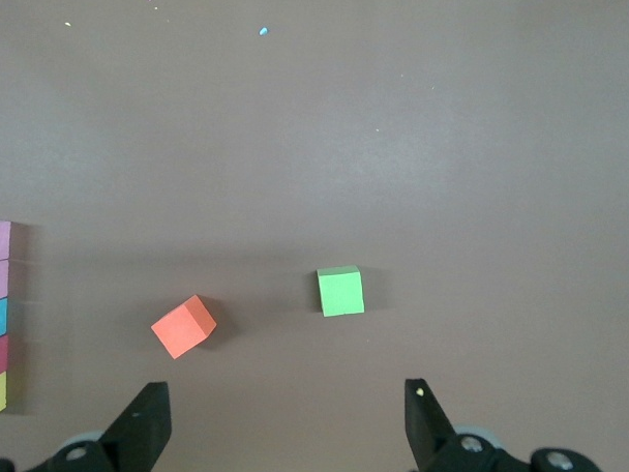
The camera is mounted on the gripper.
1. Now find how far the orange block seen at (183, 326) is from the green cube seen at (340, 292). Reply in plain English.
About 0.234 meters.
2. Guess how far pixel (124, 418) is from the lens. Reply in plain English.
Looks like 0.120 meters.
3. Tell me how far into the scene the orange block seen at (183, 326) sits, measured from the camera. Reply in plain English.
It's about 0.579 meters away.
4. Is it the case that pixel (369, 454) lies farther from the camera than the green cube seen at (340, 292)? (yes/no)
yes
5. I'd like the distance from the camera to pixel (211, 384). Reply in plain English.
Pixel (211, 384) sits about 0.644 meters away.
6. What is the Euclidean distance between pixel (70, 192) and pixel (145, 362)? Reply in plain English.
I'd say 0.293 meters.
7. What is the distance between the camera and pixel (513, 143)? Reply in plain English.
About 0.599 meters from the camera.
